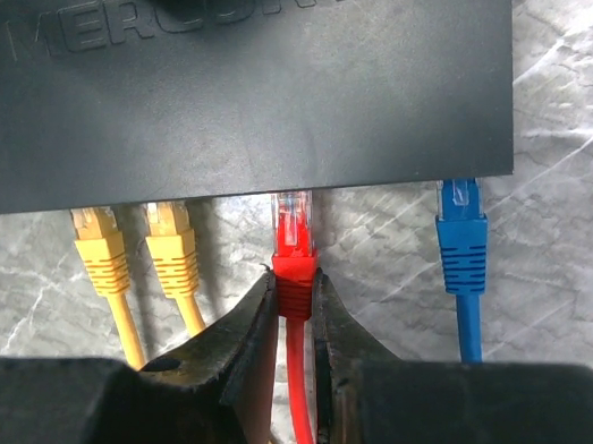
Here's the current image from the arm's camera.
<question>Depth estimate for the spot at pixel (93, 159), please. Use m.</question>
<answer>Approx. 0.134 metres.</answer>
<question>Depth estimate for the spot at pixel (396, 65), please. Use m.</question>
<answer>Approx. 0.104 metres.</answer>
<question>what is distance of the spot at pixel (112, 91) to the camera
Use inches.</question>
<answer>Approx. 5.0 inches.</answer>
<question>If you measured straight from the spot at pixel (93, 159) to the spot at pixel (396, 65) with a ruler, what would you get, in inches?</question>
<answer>Approx. 3.6 inches.</answer>
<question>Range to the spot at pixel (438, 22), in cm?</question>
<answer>Approx. 10.0 centimetres.</answer>
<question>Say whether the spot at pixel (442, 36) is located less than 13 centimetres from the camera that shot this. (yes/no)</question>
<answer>Yes.</answer>
